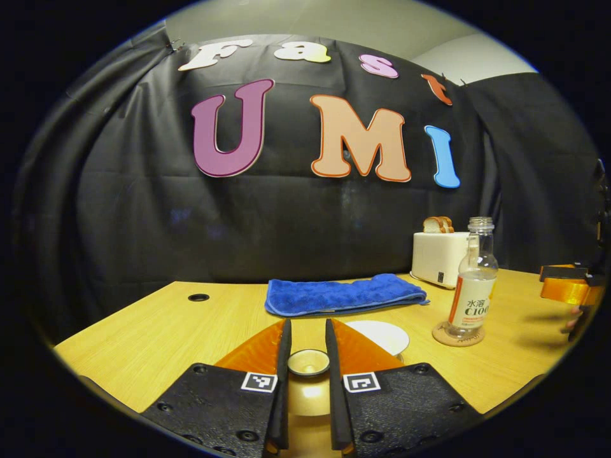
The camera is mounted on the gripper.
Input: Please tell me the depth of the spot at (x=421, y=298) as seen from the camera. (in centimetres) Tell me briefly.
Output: Around 37.0 cm.
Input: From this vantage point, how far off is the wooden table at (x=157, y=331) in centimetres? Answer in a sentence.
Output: Its depth is about 23.0 cm.
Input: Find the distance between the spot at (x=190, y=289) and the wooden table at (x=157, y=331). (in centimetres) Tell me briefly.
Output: About 26.2 cm apart.
